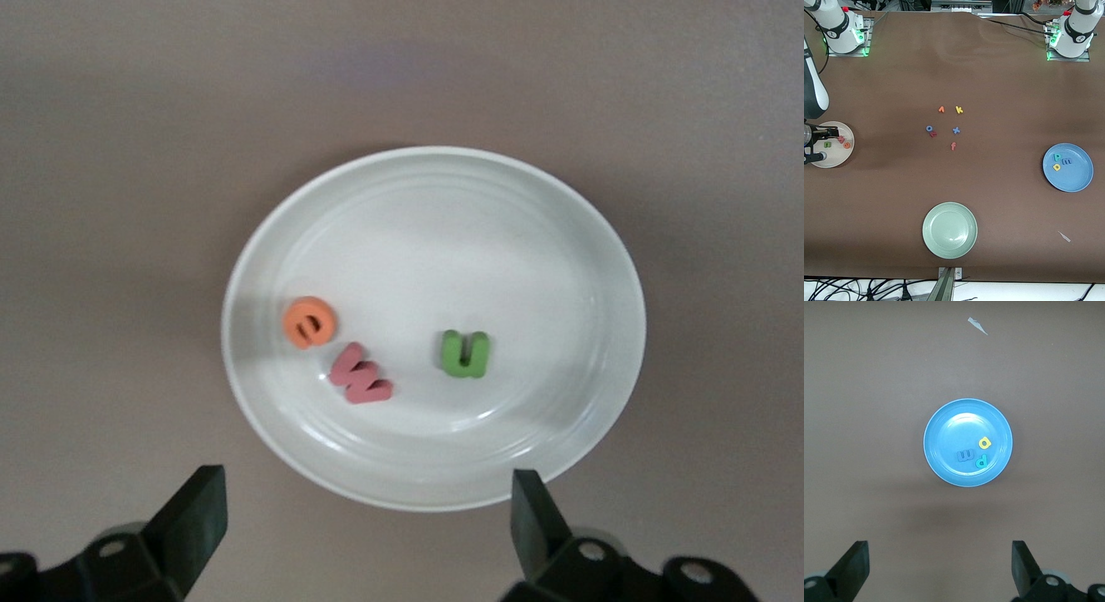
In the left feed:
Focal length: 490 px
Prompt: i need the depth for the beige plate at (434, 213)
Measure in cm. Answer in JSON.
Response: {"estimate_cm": 22.2}

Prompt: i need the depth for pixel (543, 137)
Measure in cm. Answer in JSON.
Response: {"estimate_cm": 21.2}

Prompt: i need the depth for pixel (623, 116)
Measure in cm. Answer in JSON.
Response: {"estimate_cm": 20.8}

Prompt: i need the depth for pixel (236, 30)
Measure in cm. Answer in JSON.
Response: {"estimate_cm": 19.7}

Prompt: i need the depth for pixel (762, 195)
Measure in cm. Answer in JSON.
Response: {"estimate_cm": 22.1}

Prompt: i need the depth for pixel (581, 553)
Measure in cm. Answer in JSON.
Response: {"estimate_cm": 10.3}

